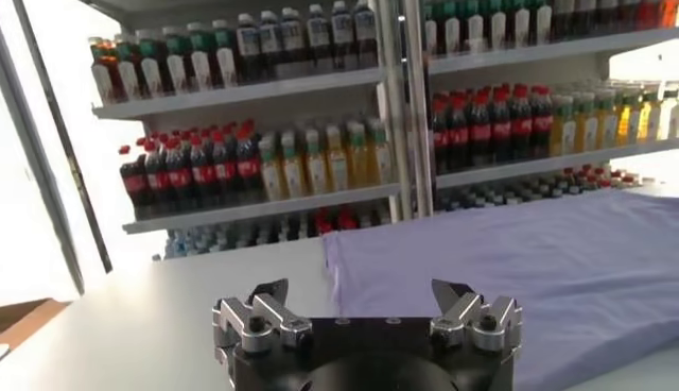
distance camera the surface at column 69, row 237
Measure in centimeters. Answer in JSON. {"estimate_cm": 176.1}
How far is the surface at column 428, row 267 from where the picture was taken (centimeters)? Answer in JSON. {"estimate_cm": 46.1}
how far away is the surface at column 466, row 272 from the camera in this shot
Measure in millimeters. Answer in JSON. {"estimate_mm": 436}
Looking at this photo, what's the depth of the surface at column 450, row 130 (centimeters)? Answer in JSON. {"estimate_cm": 112.4}
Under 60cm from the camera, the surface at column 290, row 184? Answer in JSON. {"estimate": false}
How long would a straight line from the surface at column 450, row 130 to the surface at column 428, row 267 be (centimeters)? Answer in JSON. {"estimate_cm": 77.2}
